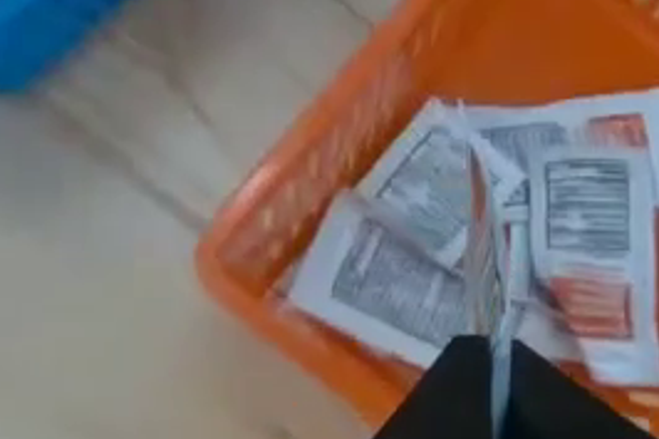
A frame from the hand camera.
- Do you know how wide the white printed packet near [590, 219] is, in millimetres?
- Looks like 32 mm.
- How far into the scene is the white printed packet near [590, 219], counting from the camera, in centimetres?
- 20.9 cm.
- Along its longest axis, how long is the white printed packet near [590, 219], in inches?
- Best guess, 2.4 in.
